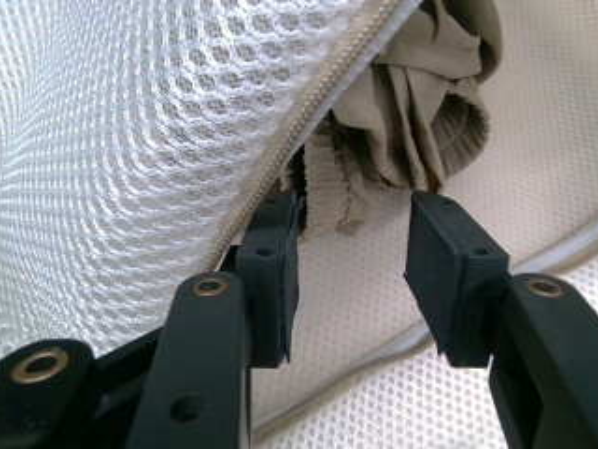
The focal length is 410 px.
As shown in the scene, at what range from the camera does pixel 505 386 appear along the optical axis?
69 mm

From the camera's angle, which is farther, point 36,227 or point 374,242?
point 374,242

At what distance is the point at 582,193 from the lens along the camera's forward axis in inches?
7.93

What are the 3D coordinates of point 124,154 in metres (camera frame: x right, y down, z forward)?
(-0.042, -0.017, 0.102)

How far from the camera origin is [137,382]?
65 mm

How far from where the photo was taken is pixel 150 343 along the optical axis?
0.227 feet

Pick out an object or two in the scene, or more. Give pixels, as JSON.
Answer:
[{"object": "bunched beige cloth", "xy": [415, 103]}]

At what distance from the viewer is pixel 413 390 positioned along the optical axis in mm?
160

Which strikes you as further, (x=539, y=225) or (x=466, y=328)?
(x=539, y=225)

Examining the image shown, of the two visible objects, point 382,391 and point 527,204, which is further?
point 527,204

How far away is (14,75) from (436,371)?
0.20m

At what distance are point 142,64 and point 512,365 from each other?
10.2cm

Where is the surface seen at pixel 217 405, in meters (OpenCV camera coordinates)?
(-0.009, 0.021, 0.047)

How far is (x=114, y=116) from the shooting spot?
0.346ft

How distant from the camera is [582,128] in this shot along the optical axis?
216 mm

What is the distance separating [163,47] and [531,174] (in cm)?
19.0

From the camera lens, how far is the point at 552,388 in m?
0.05

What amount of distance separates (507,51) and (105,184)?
0.23 m
